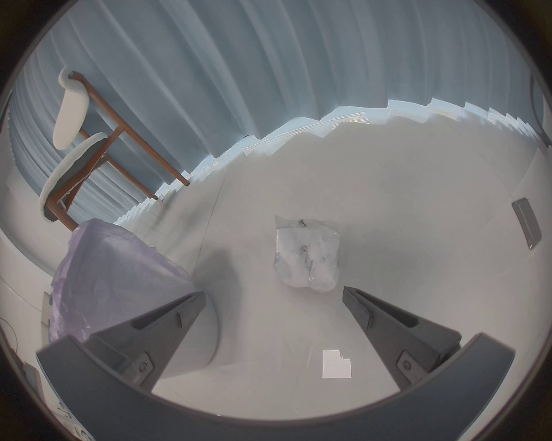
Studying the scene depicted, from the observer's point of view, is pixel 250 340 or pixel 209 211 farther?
pixel 209 211

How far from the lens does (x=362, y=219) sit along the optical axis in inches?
9.27

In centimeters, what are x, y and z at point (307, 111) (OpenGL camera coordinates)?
(10.9, 37.6, -43.7)

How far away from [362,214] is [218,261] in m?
0.305

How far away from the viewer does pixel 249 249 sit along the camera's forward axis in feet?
0.975

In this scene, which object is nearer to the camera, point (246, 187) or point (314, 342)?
point (314, 342)

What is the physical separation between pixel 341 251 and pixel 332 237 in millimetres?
37

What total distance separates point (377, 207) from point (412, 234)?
0.077 m

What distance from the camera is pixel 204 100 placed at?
0.401m

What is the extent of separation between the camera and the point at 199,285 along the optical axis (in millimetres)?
299

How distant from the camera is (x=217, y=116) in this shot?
18.27 inches

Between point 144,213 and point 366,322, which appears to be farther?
point 144,213

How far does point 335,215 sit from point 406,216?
12.5 centimetres

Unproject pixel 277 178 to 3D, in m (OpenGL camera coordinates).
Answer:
(0.005, 0.112, -0.385)

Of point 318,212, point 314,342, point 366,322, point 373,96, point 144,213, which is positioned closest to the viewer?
point 366,322

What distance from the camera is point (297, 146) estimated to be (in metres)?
0.435

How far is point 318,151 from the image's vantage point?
0.381 m

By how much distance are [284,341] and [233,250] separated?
0.667 feet

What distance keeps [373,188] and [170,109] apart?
28.96 inches

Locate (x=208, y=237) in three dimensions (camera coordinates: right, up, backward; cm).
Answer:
(-17.8, -4.5, -37.0)

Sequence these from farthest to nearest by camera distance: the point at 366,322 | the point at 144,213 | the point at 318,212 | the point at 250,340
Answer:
the point at 144,213
the point at 318,212
the point at 250,340
the point at 366,322

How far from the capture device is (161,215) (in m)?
0.603

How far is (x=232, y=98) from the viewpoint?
398mm
